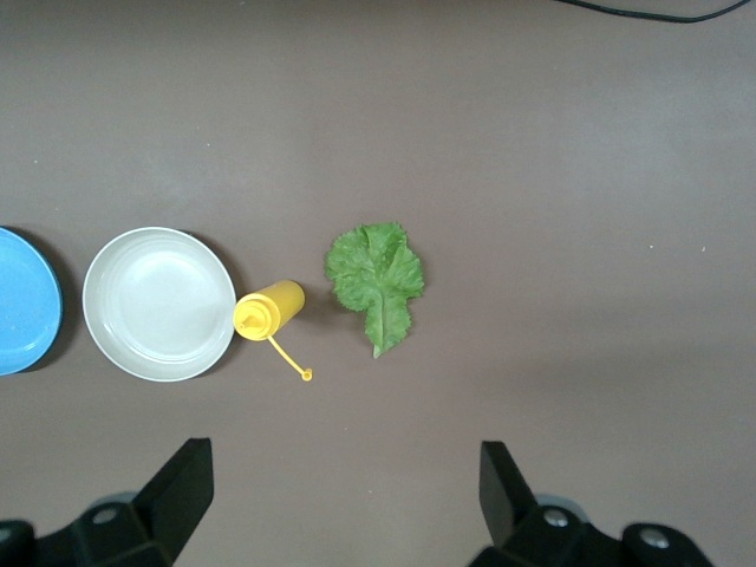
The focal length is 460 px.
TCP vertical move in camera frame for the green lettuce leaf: Up
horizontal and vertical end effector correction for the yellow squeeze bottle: Left: 4 inches / up: 0 inches
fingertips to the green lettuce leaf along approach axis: 16 inches
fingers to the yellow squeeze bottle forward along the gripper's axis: 11 inches
